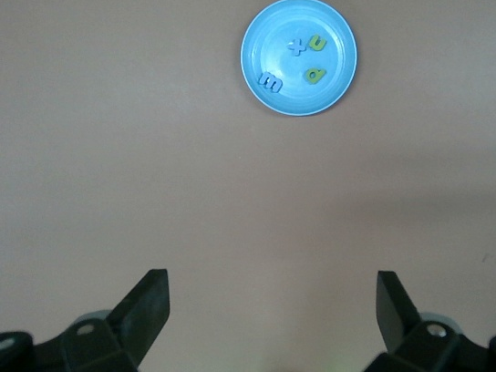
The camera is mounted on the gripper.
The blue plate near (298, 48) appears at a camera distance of 62.2 cm.
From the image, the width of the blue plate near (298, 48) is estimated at 19.8 cm.
